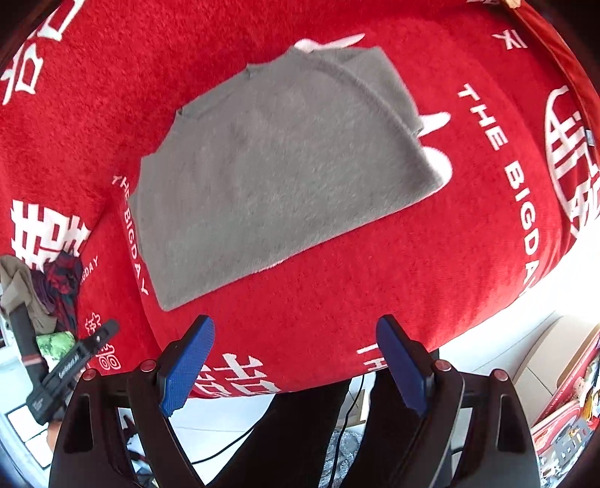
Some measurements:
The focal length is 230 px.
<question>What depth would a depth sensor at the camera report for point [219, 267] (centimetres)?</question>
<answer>approx. 28.9 cm</answer>
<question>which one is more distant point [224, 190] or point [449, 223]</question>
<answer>point [224, 190]</answer>
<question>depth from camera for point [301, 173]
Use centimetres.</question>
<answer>approx. 23.8 cm</answer>
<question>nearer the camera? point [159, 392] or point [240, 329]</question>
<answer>point [159, 392]</answer>
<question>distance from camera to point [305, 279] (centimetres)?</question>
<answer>approx. 27.1 cm</answer>
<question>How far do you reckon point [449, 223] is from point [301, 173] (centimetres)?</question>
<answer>approx. 17.4 cm</answer>
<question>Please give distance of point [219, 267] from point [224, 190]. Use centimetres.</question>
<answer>approx. 9.7 cm</answer>
